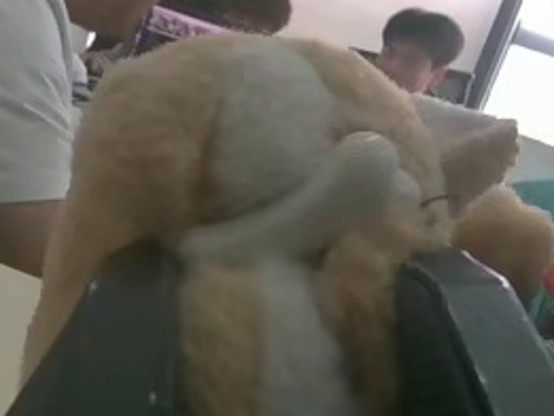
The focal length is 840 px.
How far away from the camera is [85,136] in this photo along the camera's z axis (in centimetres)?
9.7

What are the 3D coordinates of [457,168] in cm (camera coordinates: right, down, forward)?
(2.2, -0.5, 10.9)

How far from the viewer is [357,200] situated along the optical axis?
0.286ft

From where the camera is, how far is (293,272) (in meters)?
0.08

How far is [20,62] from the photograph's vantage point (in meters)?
0.82

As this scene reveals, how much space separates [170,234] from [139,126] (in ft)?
0.04

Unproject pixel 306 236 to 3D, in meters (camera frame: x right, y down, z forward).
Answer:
(0.003, 0.003, 0.086)

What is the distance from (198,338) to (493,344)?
0.083 feet

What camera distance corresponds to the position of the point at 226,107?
93 millimetres

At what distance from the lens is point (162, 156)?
8.9cm

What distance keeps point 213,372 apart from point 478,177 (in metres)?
0.05

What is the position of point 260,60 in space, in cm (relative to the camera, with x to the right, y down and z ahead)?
(-0.2, -1.7, 9.8)

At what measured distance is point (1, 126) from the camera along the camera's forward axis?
2.649 ft

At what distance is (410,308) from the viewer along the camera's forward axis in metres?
0.08

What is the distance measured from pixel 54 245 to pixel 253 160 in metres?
0.03

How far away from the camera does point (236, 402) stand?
7.3 cm

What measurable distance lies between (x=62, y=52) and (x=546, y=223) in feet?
2.65
